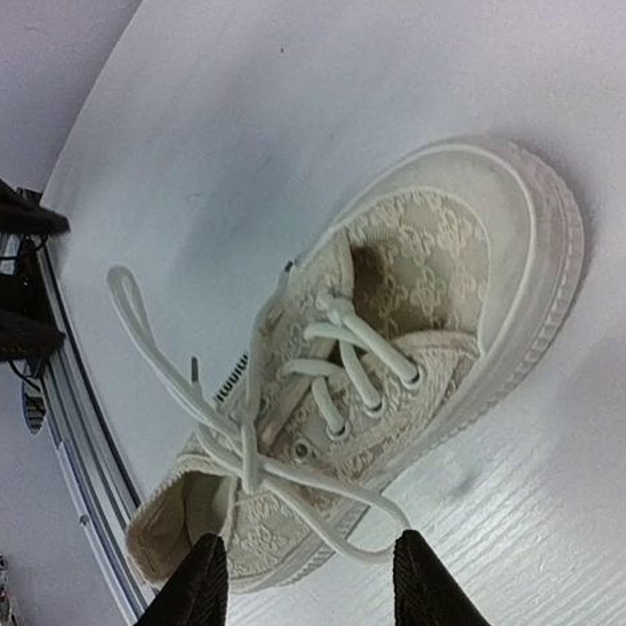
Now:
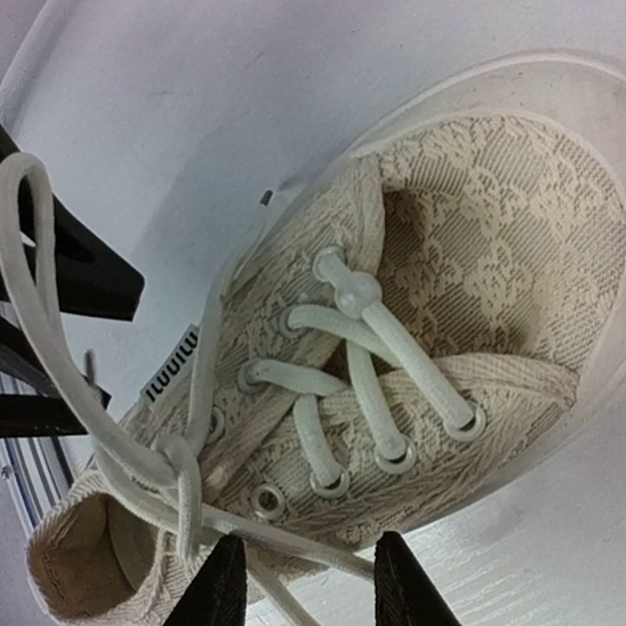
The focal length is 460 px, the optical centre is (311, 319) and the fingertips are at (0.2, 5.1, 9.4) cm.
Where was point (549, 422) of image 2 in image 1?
[465, 371]
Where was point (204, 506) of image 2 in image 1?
[259, 455]
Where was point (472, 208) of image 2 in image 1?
[407, 251]
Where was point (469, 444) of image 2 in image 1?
[418, 390]
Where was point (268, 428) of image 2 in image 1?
[297, 400]
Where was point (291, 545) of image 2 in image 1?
[319, 480]
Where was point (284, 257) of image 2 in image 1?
[297, 300]
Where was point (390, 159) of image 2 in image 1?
[353, 229]
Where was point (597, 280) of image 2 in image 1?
[475, 276]
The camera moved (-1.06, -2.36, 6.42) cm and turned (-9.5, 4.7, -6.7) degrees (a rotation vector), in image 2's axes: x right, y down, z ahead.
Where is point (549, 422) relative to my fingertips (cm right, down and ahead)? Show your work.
In image 1: (465, 371)
Lens distortion: too large to triangulate
Depth: about 8.3 cm
Right of the camera: about 4.8 cm
Down from the camera: about 2.1 cm
From the fingertips = (right, down, depth) - fingertips = (4.8, 2.1, 8.3) - (0.2, 5.1, 9.4) = (4.6, -3.0, -1.1) cm
Is that point where the fingertips would close? no
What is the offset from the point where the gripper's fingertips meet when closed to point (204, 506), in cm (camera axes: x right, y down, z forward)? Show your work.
In image 1: (259, 455)
Lens distortion: significant, but it mostly cancels in the depth
Corrected for the turn = (259, 455) rotated by (9.5, -4.7, 6.7) degrees = (212, 368)
Parallax in y = 368 - 506 = -138 px
Pixels from centre = 368 - 319 = 49 px
Depth = (focal length * move down - pixels from centre * move ahead) / parallax = (460 * (-2.36) - 49 * 6.42) / (-138) = (-1085.6 - 314.58) / (-138) = -1400.18 / (-138) = 10.1 cm
Right of the camera: about -2.5 cm
Down from the camera: about 4.4 cm
From the fingertips = (right, down, depth) - fingertips = (-2.5, 4.4, 10.1) - (0.2, 5.1, 9.4) = (-2.7, -0.7, 0.7) cm
Is that point where the fingertips would close? maybe
